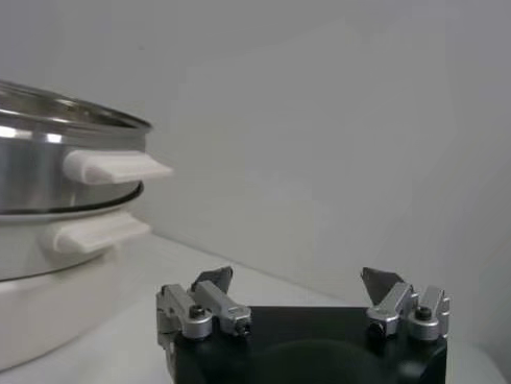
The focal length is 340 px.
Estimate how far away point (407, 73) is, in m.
0.523
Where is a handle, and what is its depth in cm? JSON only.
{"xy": [94, 167], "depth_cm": 26.0}
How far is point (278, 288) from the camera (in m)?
0.576
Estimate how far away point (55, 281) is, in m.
0.292
